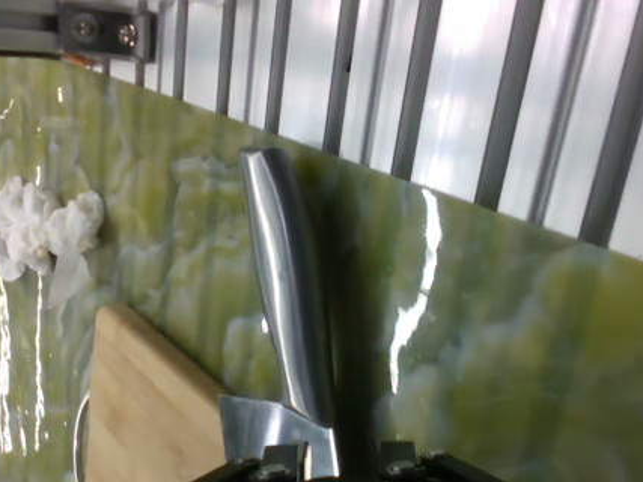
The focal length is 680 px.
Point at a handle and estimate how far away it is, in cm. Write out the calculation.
Pixel: (282, 235)
Endpoints: (266, 148), (315, 420)
Size in pixels = √((315 - 266)² + (420 - 148)²) = 276 px
Actual size ≈ 11.3 cm
Depth = focal length · actual size / size in pixels = 680 · 11.3 / 276 = 27.8 cm
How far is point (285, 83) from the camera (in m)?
0.300
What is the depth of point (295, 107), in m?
0.296
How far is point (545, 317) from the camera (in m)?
0.223
